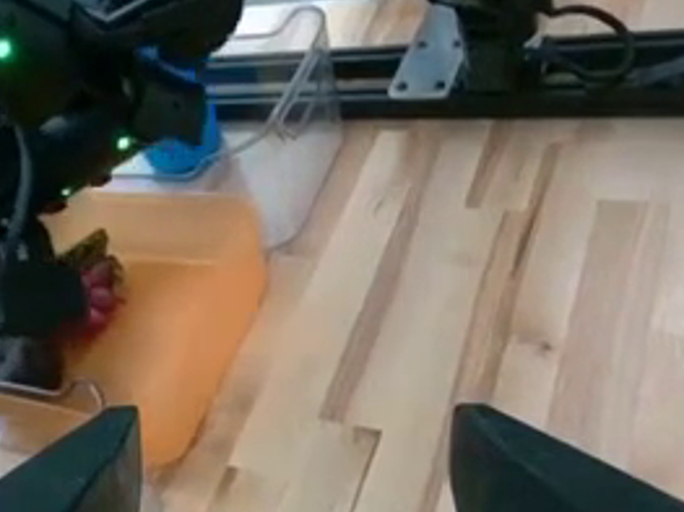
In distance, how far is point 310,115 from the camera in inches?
27.05

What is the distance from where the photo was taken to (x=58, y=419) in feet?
1.65

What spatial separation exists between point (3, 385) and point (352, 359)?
8.85 inches

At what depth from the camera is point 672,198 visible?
1.874ft

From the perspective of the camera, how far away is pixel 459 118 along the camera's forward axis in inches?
26.82

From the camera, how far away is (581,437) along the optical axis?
472 millimetres

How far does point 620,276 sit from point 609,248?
0.082ft

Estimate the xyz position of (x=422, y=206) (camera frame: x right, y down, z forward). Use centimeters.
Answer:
(5.5, -3.5, 62.5)

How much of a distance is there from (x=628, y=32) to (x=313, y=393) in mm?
358

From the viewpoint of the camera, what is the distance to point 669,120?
2.034ft

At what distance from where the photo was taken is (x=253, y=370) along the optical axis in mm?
558

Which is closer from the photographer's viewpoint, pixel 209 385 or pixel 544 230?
pixel 209 385

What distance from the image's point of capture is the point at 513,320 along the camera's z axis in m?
0.54

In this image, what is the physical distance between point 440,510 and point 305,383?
0.12 metres

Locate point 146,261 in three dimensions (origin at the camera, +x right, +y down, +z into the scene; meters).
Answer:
(-0.157, 0.004, 0.658)

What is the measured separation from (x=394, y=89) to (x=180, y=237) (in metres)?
0.21

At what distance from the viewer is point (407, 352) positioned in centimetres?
53.9

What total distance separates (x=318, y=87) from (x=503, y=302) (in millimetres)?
240

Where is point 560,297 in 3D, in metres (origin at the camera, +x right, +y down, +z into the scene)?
(0.131, 0.026, 0.539)
